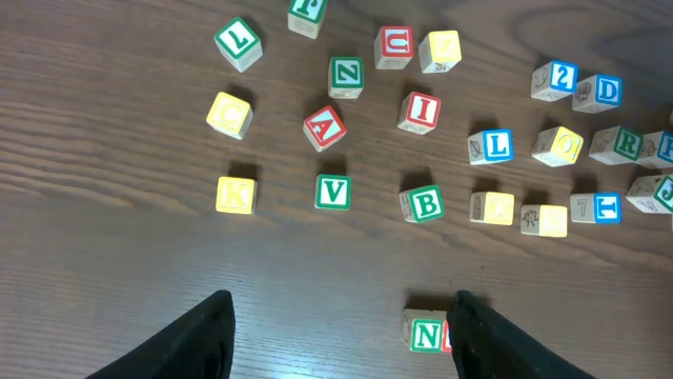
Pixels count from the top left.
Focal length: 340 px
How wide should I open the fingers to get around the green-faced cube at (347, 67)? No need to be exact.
0.03 m.
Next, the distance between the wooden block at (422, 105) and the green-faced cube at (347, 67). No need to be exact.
0.08 m.
